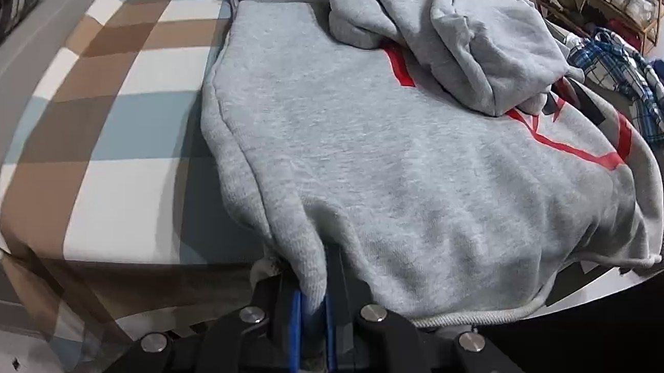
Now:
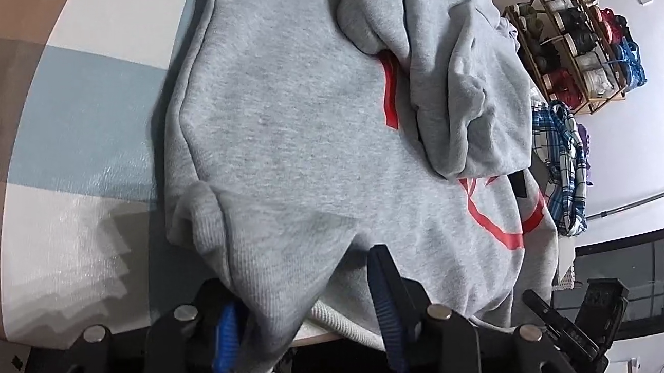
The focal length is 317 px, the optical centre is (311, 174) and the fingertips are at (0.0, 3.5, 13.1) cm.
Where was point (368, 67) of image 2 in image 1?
[370, 54]
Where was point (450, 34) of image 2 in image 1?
[428, 2]
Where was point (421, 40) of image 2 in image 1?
[401, 15]
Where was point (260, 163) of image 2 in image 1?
[277, 122]
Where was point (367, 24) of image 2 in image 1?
[349, 23]
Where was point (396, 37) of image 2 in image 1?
[376, 21]
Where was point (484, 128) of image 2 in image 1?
[483, 42]
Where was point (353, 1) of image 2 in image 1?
[333, 14]
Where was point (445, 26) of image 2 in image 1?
[424, 1]
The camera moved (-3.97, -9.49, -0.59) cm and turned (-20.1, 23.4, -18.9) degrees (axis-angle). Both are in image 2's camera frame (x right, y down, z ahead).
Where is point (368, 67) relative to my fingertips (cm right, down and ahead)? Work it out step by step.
In image 1: (370, 54)
Lens distortion: small
Without the rotation = (370, 54) rotated by (20.1, -23.4, 18.9) degrees = (303, -84)
Parallax in y = -84 − 67 = -151 px
Pixels from centre = -84 − 174 = -258 px
Depth = (focal length × move down − pixels from centre × move ahead) / parallax = (317 × (-9.49) − (-258) × (-0.59)) / (-151) = (-3008.33 − 152.22) / (-151) = -3160.55 / (-151) = 20.9 cm
Right of the camera ≈ 4.0 cm
Down from the camera ≈ -7.5 cm
Offset = (right, down, depth) − fingertips = (4.0, -7.5, 20.9) − (0.0, 3.5, 13.1) = (4.0, -11.0, 7.8) cm
Is that point where the fingertips would close? no
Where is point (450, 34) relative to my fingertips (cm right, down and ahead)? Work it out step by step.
In image 1: (428, 2)
Lens distortion: noticeable, but triangulation still works here
Without the rotation = (428, 2) rotated by (20.1, -23.4, 18.9) degrees = (383, -110)
Parallax in y = -110 − 34 = -144 px
Pixels from centre = -110 − 174 = -284 px
Depth = (focal length × move down − pixels from centre × move ahead) / parallax = (317 × (-9.49) − (-284) × (-0.59)) / (-144) = (-3008.33 − 167.56) / (-144) = -3175.89 / (-144) = 22.1 cm
Right of the camera ≈ 11.3 cm
Down from the camera ≈ -11.4 cm
Offset = (right, down, depth) − fingertips = (11.3, -11.4, 22.1) − (0.0, 3.5, 13.1) = (11.3, -14.9, 9.0) cm
Is that point where the fingertips would close? no
